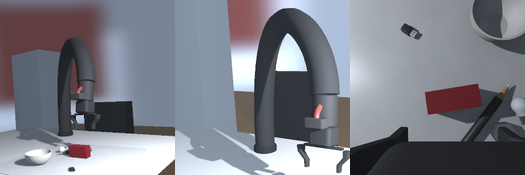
How much greater is the camera distance to the plug located at (x=409, y=30) than to the bulb located at (x=521, y=109)? No need to be exact.
0.05 m
Looking at this photo, what's the depth of the nut located at (x=501, y=124)? No need to be exact.
0.19 m
Next: depth of the bowl located at (x=501, y=19) minus depth of the block located at (x=453, y=99). No need to be exact.
0.05 m
Are the camera and the marker located at (x=485, y=116) separated by more than 0.3 m?
No
